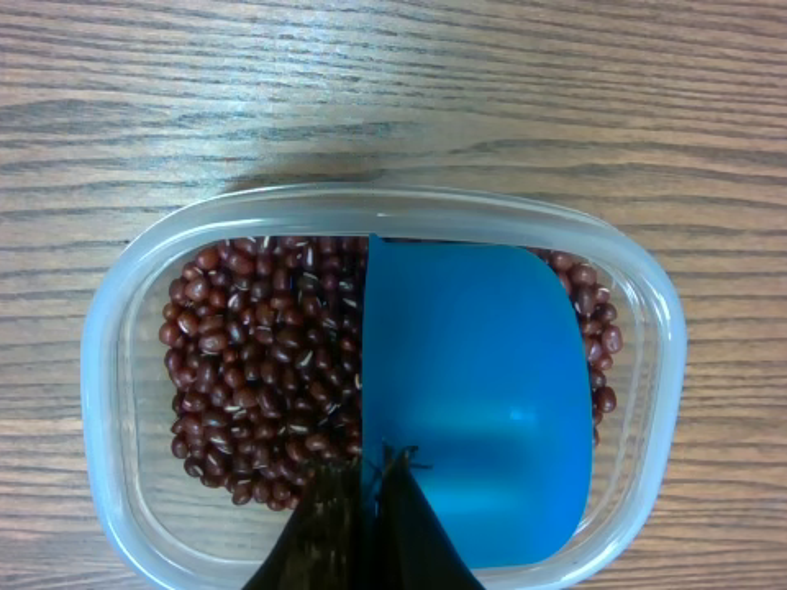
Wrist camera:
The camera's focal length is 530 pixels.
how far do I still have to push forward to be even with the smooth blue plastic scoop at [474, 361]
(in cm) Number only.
3.4
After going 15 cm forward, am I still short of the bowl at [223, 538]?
Nope
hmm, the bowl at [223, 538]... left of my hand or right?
left
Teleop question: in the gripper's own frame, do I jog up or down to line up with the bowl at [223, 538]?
down
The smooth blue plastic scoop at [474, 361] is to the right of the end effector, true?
Yep
